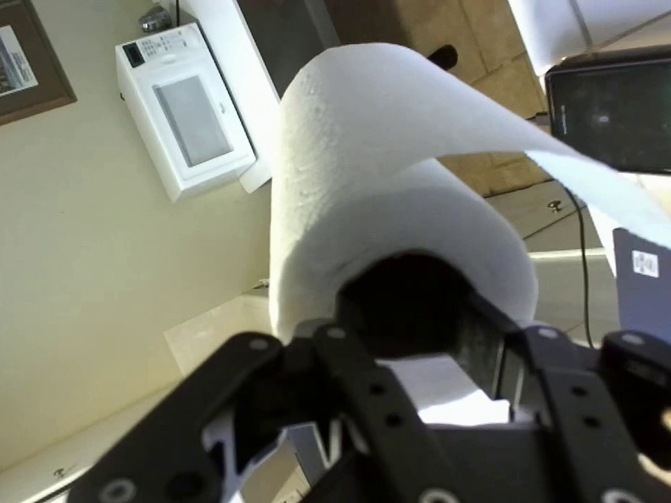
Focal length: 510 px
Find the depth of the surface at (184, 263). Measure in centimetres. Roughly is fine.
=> about 217 centimetres
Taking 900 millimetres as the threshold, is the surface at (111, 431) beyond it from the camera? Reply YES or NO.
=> YES
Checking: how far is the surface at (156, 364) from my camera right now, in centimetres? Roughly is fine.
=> about 213 centimetres
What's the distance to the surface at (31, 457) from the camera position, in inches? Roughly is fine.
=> about 76 inches
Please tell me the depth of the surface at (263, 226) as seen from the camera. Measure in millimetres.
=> about 2314 millimetres
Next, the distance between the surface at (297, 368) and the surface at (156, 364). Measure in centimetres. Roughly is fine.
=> about 219 centimetres
